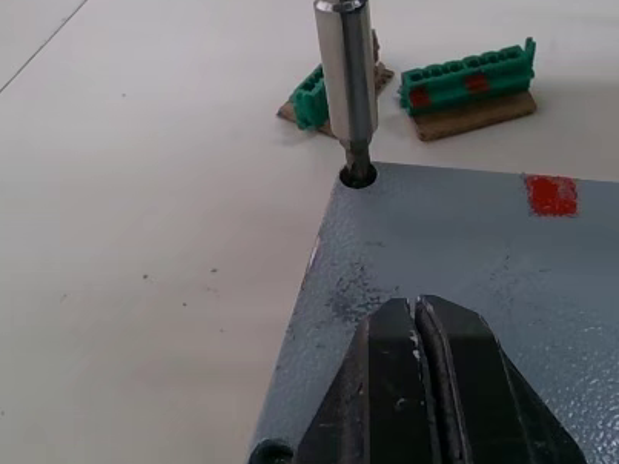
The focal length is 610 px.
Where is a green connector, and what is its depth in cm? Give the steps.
Pixel: (432, 88)
Edges: (401, 98), (532, 63)
Size in the image = √((532 - 401)² + (98 - 63)²) = 136 px
Actual size ≈ 4.7 cm
Depth = focal length · actual size / size in the image = 610 · 4.7 / 136 = 21.1 cm
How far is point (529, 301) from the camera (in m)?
0.104
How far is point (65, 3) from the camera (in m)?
0.293
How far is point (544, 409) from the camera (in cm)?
7.7
